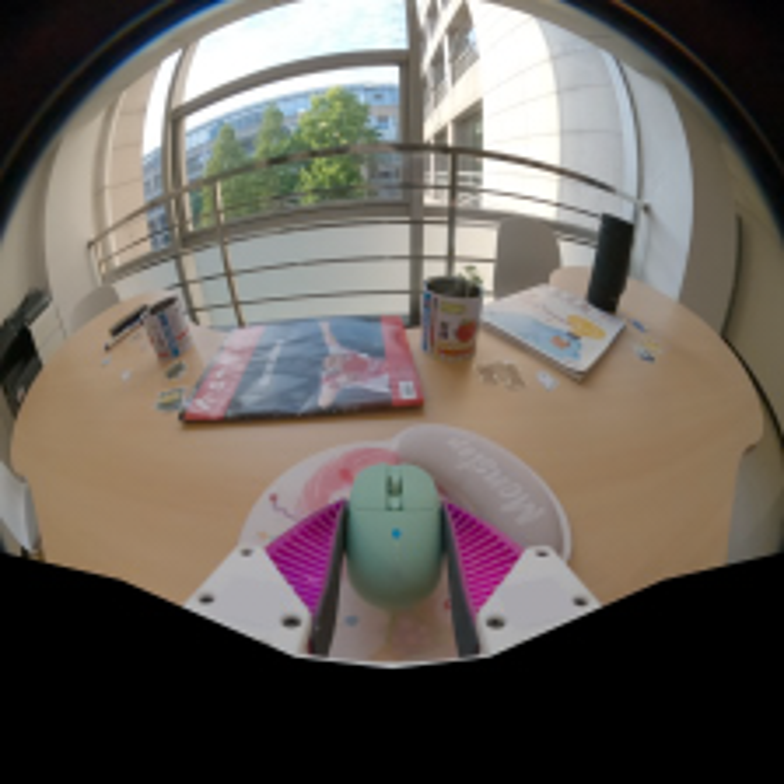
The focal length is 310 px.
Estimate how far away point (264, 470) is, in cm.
25.1
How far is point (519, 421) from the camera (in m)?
0.29
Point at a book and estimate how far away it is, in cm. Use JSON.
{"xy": [337, 362], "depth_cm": 36.6}
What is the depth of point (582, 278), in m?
0.69
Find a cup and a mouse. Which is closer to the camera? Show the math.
Cup: at (449, 306), depth ≈ 32.7 cm
Mouse: at (393, 526), depth ≈ 13.0 cm
Depths: 13.0 < 32.7
Closer to the camera: mouse
